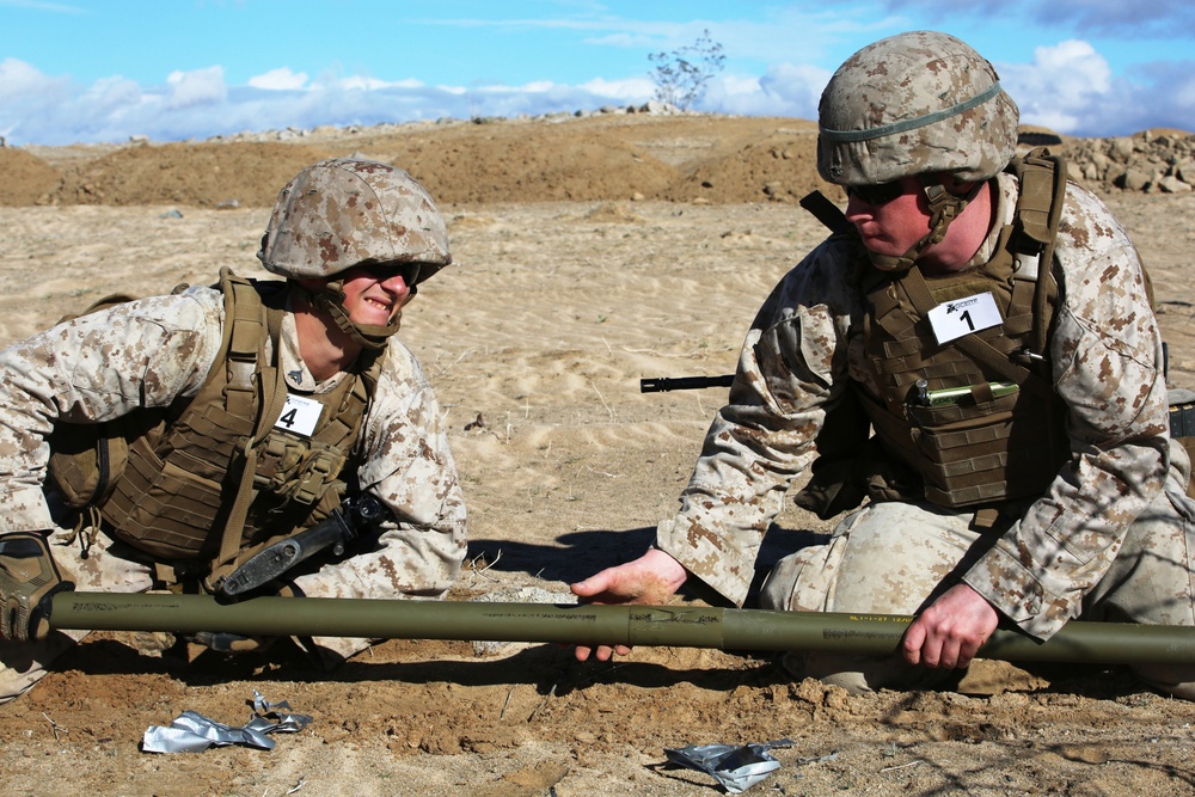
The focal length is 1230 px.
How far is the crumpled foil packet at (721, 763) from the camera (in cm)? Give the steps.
Opposite edges: (665, 752), (793, 743)
True size ≈ 32.6 cm
Size in the image = √((793 - 665)² + (752 - 743)²) = 128 px
Depth = focal length · true size / size in the image = 1230 · 32.6 / 128 = 313.3 cm
